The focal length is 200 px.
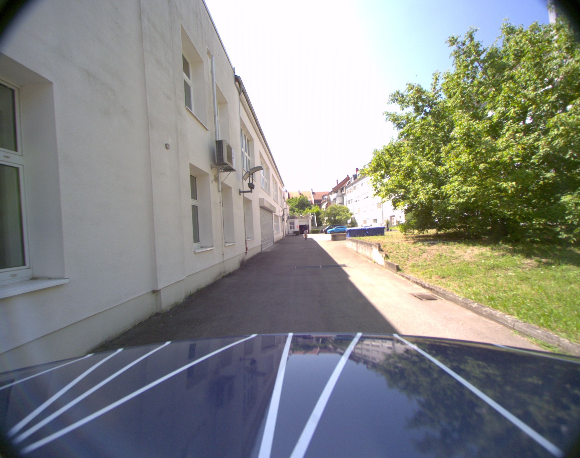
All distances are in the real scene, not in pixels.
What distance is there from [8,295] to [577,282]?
9.51m

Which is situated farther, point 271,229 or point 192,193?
point 271,229

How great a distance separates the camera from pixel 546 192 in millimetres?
6384

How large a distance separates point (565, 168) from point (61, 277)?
38.1 feet

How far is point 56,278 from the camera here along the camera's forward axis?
2.32 metres

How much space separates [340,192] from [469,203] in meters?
62.5

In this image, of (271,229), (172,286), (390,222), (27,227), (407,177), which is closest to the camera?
(27,227)

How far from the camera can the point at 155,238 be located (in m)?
3.77

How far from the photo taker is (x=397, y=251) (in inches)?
334

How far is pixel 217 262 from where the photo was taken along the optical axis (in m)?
6.59

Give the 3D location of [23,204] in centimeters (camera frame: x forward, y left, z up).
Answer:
(230, 302, 30)

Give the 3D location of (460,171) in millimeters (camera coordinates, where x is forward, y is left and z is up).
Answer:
(5532, -4601, 1628)

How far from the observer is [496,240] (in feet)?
25.1

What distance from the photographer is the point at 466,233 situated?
28.7 feet

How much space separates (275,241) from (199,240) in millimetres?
15693

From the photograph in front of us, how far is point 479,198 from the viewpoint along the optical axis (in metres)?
5.78

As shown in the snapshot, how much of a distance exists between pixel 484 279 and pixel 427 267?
1.48 m

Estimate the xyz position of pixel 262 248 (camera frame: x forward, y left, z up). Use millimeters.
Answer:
(14757, 2052, -1253)

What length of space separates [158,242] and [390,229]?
3237cm

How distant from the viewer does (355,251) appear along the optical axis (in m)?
11.4

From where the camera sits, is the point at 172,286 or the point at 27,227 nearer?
the point at 27,227

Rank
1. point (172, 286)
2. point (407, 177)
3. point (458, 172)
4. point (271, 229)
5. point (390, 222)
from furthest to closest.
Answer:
point (390, 222) > point (271, 229) > point (407, 177) > point (458, 172) > point (172, 286)

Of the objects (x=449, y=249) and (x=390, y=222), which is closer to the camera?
(x=449, y=249)
